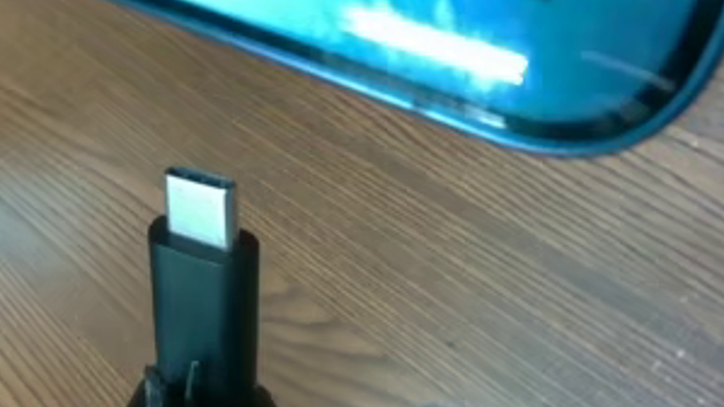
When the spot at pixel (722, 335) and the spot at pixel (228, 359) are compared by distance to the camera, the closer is the spot at pixel (228, 359).
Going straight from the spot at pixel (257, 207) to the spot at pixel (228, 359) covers 0.372 m.
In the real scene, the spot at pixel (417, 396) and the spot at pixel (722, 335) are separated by 0.139 m, point to point.
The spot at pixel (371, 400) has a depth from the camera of 0.424 m.
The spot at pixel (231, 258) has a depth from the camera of 0.087 m.
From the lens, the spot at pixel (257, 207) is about 0.457 m away.
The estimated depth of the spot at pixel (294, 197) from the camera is 0.446 m.
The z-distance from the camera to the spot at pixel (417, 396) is 0.414 m.
